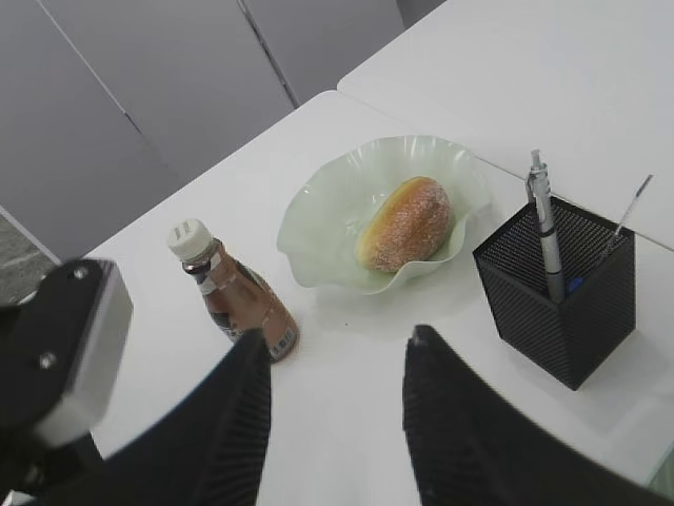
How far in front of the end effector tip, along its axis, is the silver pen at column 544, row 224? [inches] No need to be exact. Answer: 9 in
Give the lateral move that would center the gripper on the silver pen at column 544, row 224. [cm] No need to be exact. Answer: right: 15 cm
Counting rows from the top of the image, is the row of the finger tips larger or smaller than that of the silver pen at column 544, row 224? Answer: larger
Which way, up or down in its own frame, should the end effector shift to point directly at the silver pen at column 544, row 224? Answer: down
